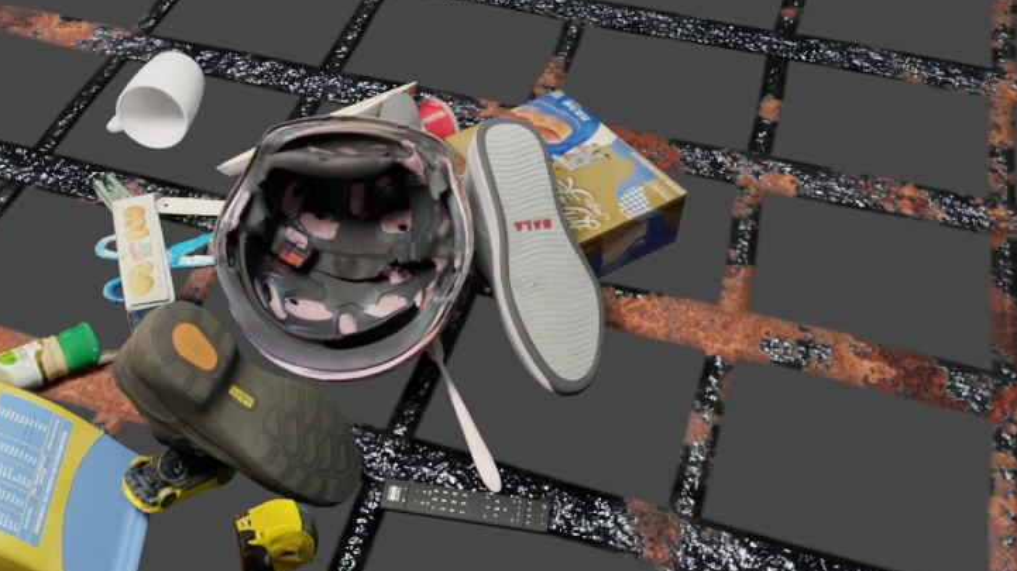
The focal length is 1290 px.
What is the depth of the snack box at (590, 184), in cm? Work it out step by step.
Edge pixels: (553, 91), (642, 258)
Real span across the view ~ 19.3 cm
Apparent span = sqrt((642 - 553)**2 + (258 - 91)**2) = 189 px
Depth = focal length * real span / apparent span = 1290 * 19.3 / 189 = 131.7 cm
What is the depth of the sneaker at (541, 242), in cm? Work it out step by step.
Edge pixels: (477, 125), (583, 390)
Real span across the view ~ 26.8 cm
Apparent span = sqrt((583 - 477)**2 + (390 - 125)**2) = 285 px
Depth = focal length * real span / apparent span = 1290 * 26.8 / 285 = 121.3 cm
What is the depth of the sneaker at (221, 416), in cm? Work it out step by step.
Edge pixels: (130, 336), (354, 495)
Real span across the view ~ 22.6 cm
Apparent span = sqrt((354 - 130)**2 + (495 - 336)**2) = 275 px
Depth = focal length * real span / apparent span = 1290 * 22.6 / 275 = 106.0 cm
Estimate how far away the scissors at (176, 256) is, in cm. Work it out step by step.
Edge pixels: (94, 250), (208, 245)
Real span across the view ~ 11.4 cm
Apparent span = sqrt((208 - 94)**2 + (250 - 245)**2) = 114 px
Depth = focal length * real span / apparent span = 1290 * 11.4 / 114 = 129.0 cm
